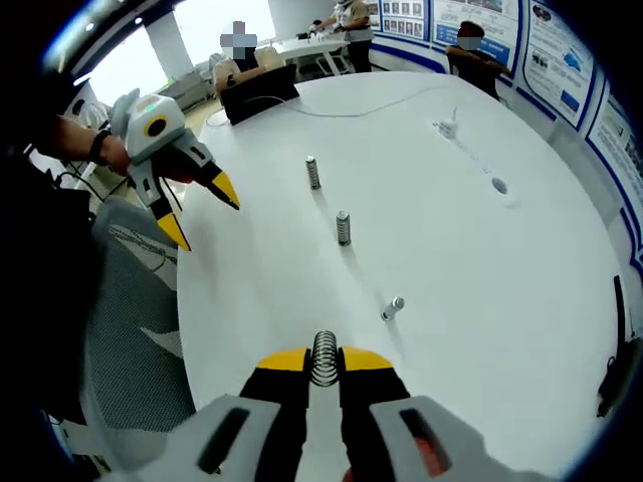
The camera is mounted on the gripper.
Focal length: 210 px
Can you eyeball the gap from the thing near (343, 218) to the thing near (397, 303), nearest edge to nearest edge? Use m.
0.09 meters.
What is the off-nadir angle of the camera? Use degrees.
31°.
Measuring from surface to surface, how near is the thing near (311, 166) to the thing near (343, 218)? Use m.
0.10 meters.
